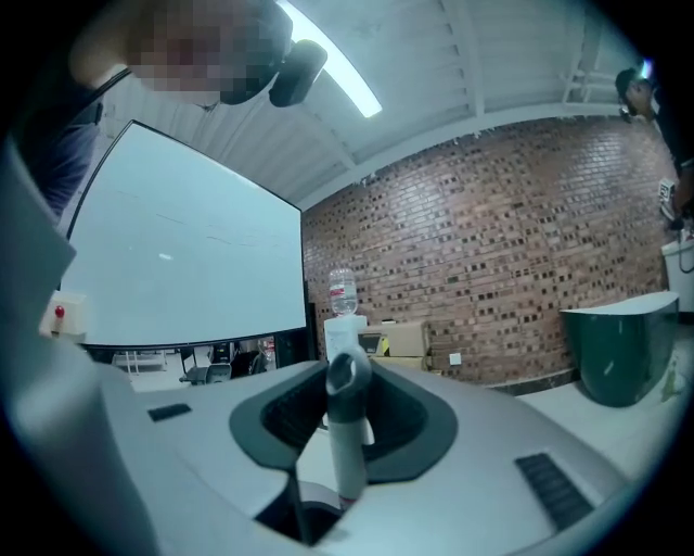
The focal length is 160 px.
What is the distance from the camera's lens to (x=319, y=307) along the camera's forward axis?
203.0 cm

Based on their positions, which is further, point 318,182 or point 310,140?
point 318,182

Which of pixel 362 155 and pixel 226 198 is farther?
pixel 362 155

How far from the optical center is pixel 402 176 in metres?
1.560

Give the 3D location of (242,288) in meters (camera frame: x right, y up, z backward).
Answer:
(-0.491, -0.062, -0.705)

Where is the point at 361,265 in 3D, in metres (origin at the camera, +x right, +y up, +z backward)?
(0.177, 0.106, -1.750)

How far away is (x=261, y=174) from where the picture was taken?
205.0cm

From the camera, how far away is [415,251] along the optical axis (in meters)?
1.432

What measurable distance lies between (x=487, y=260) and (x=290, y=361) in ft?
7.116

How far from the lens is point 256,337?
71.4cm

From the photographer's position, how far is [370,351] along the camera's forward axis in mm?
1223

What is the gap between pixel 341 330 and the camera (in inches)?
53.15

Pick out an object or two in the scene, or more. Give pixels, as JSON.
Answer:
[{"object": "green bin", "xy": [624, 354]}, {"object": "grey handle", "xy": [347, 433]}]

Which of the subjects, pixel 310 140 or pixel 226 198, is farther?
pixel 310 140

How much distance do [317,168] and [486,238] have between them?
2270 mm

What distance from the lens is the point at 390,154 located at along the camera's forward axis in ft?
5.467

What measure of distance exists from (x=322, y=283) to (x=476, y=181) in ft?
6.533

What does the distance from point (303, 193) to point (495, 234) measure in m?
2.649
